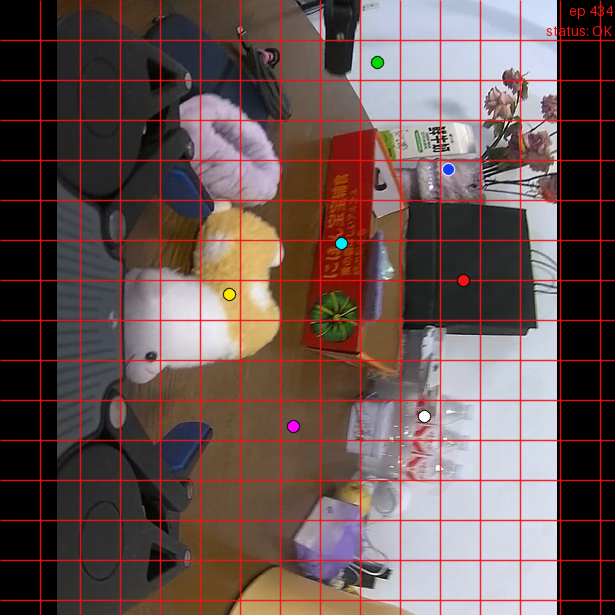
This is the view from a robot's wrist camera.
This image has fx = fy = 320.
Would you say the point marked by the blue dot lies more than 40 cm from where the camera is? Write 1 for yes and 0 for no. 1
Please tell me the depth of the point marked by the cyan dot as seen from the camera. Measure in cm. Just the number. 37.6
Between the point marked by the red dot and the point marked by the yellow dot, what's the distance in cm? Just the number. 48.6
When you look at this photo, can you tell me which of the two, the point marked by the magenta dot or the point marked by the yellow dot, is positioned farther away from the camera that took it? point marked by the magenta dot
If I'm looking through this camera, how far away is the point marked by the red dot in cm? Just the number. 53.3
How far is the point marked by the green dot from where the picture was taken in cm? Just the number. 90.2
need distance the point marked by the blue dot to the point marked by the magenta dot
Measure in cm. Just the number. 57.9
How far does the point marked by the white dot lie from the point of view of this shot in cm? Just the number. 56.0
